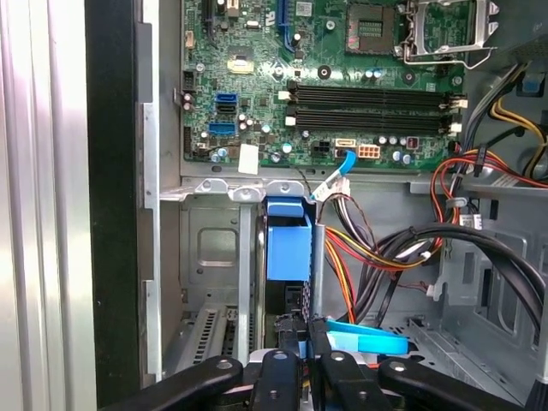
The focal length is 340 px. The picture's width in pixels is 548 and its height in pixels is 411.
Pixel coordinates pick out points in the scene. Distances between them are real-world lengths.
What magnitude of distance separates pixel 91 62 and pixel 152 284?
97 mm

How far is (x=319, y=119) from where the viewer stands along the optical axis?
0.296 metres

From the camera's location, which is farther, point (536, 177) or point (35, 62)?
point (536, 177)

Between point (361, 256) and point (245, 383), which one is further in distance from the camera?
point (361, 256)

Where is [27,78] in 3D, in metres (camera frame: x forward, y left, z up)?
(0.297, 0.218, 0.117)

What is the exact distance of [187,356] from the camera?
0.763 ft

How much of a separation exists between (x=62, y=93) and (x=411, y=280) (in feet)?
1.223

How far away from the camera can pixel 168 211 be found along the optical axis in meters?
0.269

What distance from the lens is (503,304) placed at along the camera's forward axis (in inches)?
12.24

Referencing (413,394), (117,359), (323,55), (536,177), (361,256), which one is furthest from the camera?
(536,177)

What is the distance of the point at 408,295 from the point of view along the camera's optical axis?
13.33 inches

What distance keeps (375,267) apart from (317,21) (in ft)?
0.703

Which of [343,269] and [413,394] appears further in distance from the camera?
[343,269]

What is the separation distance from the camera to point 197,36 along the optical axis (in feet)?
0.944

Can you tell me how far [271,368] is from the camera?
0.104 m

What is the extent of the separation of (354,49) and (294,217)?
20.3cm

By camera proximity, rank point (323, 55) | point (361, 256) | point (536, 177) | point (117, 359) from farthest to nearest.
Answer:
point (536, 177), point (323, 55), point (361, 256), point (117, 359)

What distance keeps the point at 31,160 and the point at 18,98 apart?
2.19 inches

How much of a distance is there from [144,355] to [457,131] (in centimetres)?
28.9

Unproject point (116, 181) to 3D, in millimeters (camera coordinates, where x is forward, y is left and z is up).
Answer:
(140, 66, 12)

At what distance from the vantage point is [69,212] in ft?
1.024

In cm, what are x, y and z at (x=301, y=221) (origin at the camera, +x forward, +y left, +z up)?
(16.9, -1.4, -0.6)

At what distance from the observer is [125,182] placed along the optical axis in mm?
141
